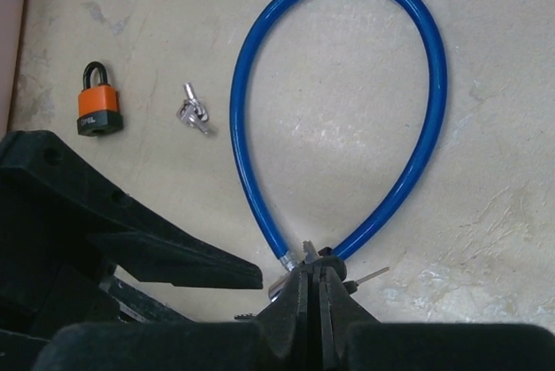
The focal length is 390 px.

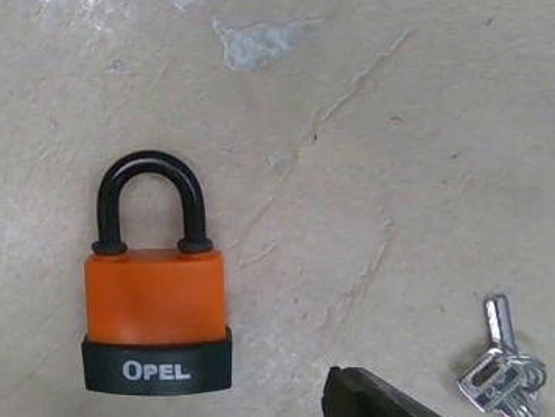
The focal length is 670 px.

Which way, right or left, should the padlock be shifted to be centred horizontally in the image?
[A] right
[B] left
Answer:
A
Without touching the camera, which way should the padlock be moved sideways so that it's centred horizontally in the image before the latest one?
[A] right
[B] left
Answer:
A
